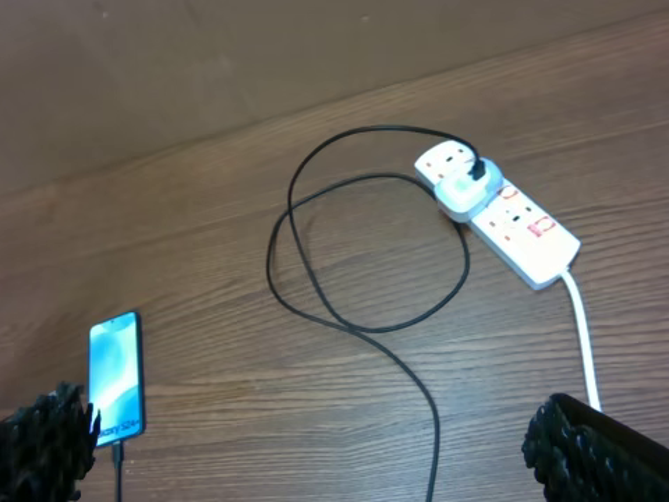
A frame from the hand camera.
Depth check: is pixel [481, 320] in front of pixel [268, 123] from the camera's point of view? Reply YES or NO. YES
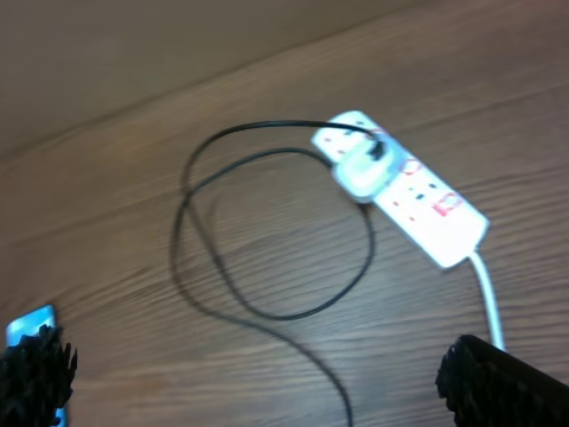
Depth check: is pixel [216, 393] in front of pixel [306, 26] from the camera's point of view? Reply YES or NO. YES
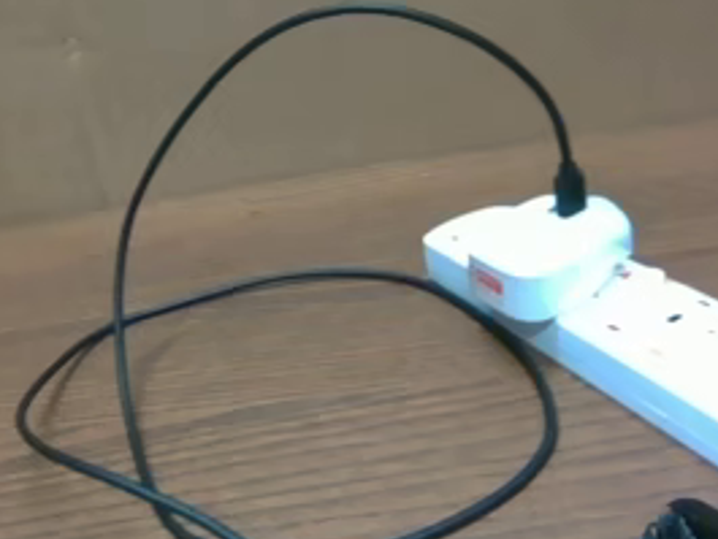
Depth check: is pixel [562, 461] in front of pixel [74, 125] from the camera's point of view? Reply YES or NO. YES
